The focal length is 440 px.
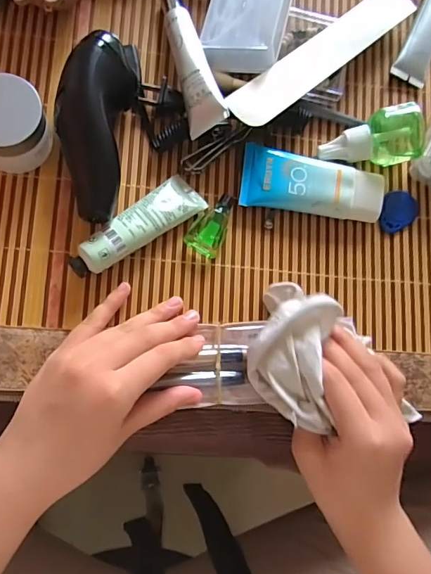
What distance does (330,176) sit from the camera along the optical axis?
35.8 centimetres

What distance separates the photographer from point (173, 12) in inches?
13.77

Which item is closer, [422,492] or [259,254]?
[259,254]

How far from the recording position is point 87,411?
25.9 centimetres

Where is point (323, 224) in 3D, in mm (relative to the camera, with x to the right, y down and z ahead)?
(88, -51, 376)

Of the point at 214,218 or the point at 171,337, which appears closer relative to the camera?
the point at 171,337

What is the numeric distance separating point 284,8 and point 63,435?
1.159 feet

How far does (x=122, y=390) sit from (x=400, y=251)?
25.7cm

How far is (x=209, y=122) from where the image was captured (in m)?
0.32

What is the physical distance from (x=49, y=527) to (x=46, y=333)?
0.69 meters

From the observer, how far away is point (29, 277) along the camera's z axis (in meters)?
0.32

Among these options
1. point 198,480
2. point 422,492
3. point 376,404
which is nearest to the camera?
point 376,404

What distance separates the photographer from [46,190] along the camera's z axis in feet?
1.07

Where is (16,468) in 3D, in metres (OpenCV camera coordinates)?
(-0.122, 0.112, 0.261)

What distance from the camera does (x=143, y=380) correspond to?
273mm

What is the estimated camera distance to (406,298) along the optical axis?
1.229 feet

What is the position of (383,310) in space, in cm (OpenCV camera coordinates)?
(13.5, 2.0, 37.1)

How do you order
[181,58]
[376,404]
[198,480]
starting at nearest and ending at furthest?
[376,404] → [181,58] → [198,480]

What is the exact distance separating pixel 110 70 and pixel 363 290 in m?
0.26

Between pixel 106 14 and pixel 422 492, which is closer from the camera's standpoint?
pixel 106 14

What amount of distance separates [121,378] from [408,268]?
254mm

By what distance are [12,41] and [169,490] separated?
62.9 centimetres

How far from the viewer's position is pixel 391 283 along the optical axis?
0.38m
